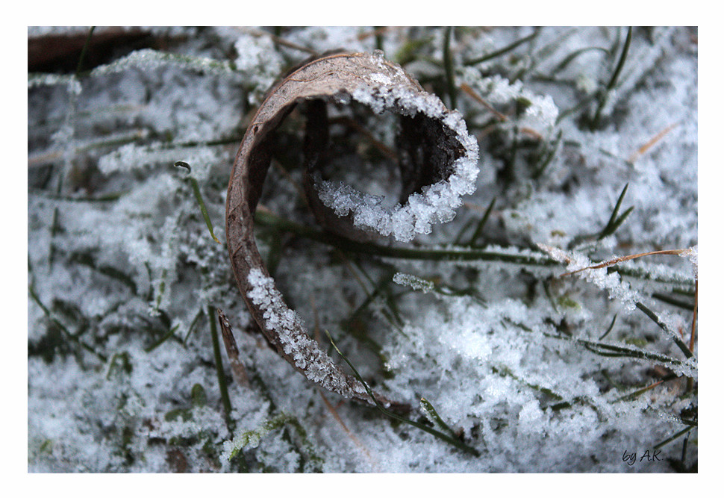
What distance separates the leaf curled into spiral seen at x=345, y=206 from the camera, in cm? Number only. 7.8
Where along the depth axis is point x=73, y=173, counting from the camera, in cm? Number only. 10.3
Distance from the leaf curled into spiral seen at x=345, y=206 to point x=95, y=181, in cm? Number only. 5.4
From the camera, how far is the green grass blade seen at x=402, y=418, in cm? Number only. 8.5
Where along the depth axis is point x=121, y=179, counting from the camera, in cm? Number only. 10.2
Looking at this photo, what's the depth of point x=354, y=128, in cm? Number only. 10.2
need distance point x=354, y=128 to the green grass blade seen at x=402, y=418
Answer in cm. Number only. 5.2
